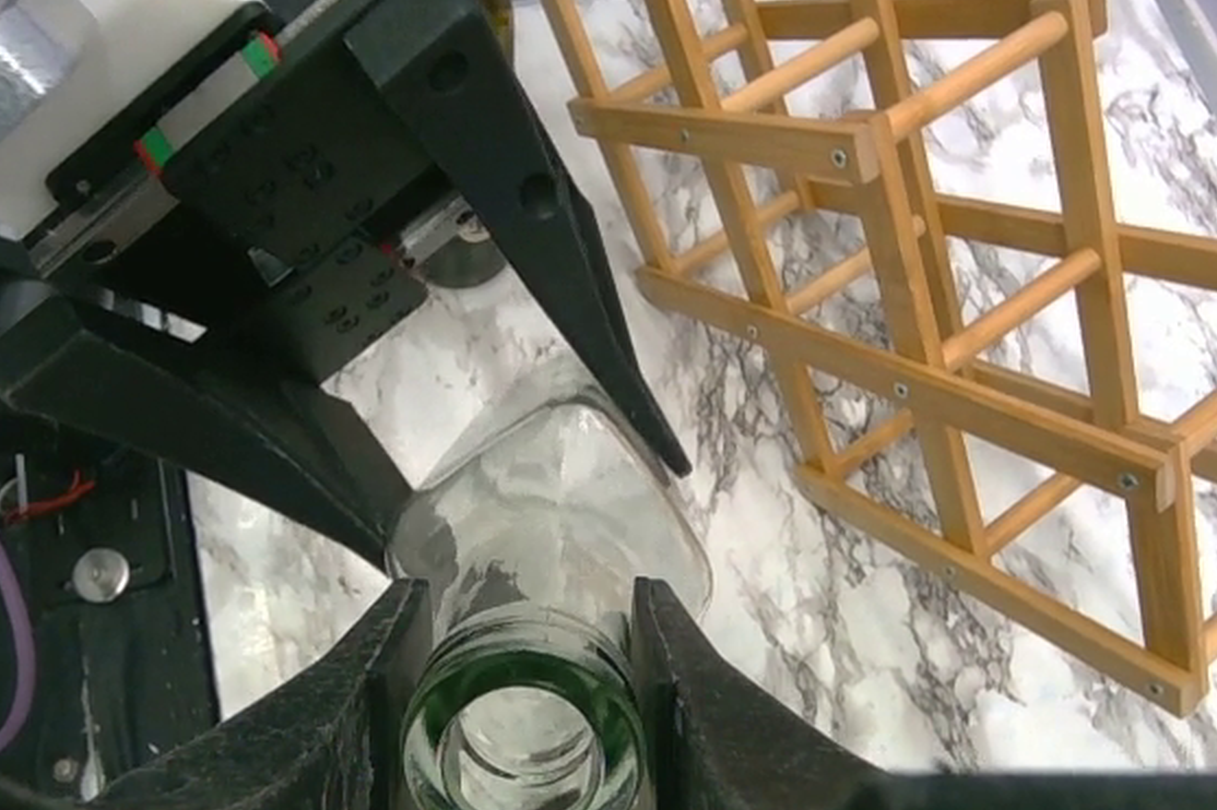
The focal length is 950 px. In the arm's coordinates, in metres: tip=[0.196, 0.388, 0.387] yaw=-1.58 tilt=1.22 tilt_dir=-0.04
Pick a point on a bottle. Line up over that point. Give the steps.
Bottle: at (536, 760)
Spot straight below the gripper: (537, 597)
Gap right in the picture ≈ -0.001 m
Gap up in the picture ≈ -0.025 m
Picture right, in the arm's axes = (cos(yaw), sin(yaw)) = (cos(-1.58), sin(-1.58)) = (-0.009, -1.000)
Picture up, in the arm's axes = (-sin(yaw), cos(yaw)) = (1.000, -0.009)
Move = gap right × picture right + gap up × picture up = -0.001 × (-0.009, -1.000) + (-0.025) × (1.000, -0.009) = (-0.025, 0.001) m
Goal = tip + move = (0.196, 0.388) + (-0.025, 0.001) = (0.171, 0.389) m
Length of the move = √((-0.025)² + 0.001²) = 0.025 m
Lined up before moving (within 0.02 m)? 0.025 ≥ 0.02, so no
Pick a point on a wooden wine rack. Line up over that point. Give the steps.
Wooden wine rack: at (846, 160)
Spot straight below the gripper: (537, 597)
Gap right in the picture ≈ 0.115 m
Gap up in the picture ≈ 0.192 m
Picture right, in the arm's axes = (cos(yaw), sin(yaw)) = (cos(-1.58), sin(-1.58)) = (-0.009, -1.000)
Picture up, in the arm's axes = (-sin(yaw), cos(yaw)) = (1.000, -0.009)
Move = gap right × picture right + gap up × picture up = 0.115 × (-0.009, -1.000) + 0.192 × (1.000, -0.009) = (0.191, -0.117) m
Goal = tip + move = (0.196, 0.388) + (0.191, -0.117) = (0.387, 0.271) m
Length of the move = √(0.191² + (-0.117)²) = 0.224 m
Lined up before moving (within 0.02 m)? 0.224 ≥ 0.02, so no
